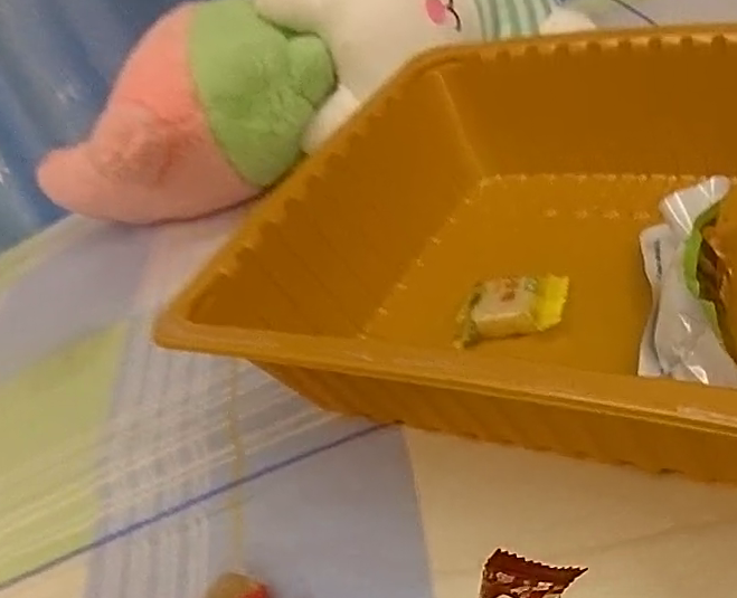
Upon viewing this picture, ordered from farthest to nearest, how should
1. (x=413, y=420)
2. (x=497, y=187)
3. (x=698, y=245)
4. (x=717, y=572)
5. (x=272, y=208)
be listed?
(x=497, y=187) > (x=272, y=208) > (x=413, y=420) > (x=698, y=245) > (x=717, y=572)

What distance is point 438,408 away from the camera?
10.64 inches

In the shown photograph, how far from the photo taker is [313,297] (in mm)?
350

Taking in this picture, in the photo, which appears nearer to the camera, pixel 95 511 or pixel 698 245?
pixel 698 245

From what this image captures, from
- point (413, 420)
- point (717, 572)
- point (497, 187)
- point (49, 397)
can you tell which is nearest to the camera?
point (717, 572)

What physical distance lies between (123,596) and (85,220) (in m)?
0.443

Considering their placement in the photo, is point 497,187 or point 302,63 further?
point 302,63

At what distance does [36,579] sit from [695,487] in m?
0.281

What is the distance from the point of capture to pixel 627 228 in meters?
0.345

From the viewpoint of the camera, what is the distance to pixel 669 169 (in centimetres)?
35.9

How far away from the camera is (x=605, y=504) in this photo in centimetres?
24.5

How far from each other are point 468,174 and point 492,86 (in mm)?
47

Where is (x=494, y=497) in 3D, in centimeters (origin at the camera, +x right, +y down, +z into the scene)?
(4.1, 6.5, 26.6)

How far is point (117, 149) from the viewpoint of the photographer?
1.515ft

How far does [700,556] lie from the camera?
0.215 meters

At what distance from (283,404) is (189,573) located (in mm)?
86

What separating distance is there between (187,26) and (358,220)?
21.8 centimetres

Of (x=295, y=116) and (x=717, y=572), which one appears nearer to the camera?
(x=717, y=572)

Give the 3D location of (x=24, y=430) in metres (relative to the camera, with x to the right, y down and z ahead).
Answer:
(-0.199, 0.067, 0.449)

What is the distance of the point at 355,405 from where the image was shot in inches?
12.10

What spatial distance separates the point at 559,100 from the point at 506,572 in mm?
282

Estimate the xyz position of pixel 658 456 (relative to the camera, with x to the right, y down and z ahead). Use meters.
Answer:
(0.084, 0.045, 0.230)

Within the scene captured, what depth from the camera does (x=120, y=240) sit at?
0.604 metres
